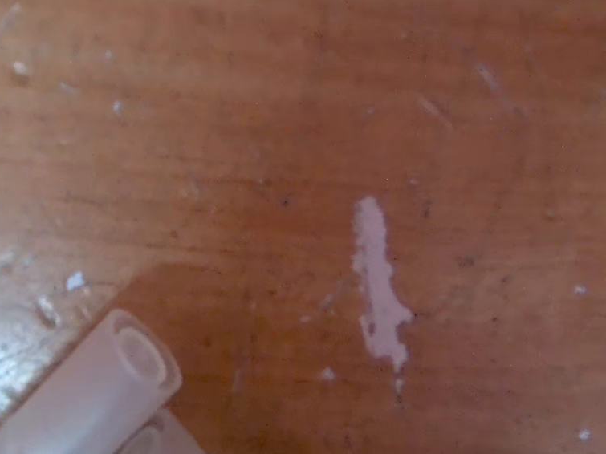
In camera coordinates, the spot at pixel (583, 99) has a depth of 9.1 cm.
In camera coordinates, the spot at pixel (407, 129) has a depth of 8.7 cm.
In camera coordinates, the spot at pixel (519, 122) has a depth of 9.0 cm.
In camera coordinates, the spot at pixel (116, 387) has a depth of 8.0 cm.
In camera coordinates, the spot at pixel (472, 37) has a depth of 8.5 cm.
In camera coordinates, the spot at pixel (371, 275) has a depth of 9.2 cm.
